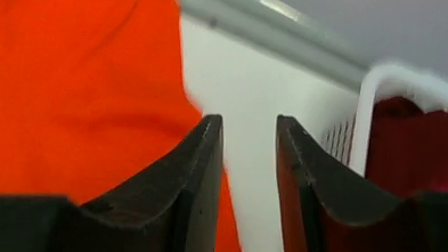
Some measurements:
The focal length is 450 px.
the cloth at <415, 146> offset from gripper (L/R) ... Right 13.1 cm
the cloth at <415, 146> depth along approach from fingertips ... 9.9 cm
